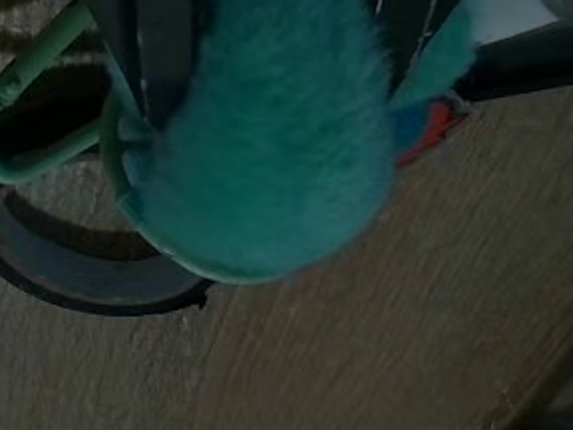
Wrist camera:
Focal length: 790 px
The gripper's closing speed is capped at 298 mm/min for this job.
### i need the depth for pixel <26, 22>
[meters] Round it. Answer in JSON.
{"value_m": 0.15}

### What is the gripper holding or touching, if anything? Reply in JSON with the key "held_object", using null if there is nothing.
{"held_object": "fuzzy teal object"}

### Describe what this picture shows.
A dim close-up shows a furry teal object between dark gripper fingers, with green tubing and a dark curved rim to the left, a bit of red and blue to the right, and a brown wood-grained surface below.

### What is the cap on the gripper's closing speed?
298 mm/min

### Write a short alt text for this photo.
A fuzzy teal object between dark gripper fingers above a brown wood-grained surface.

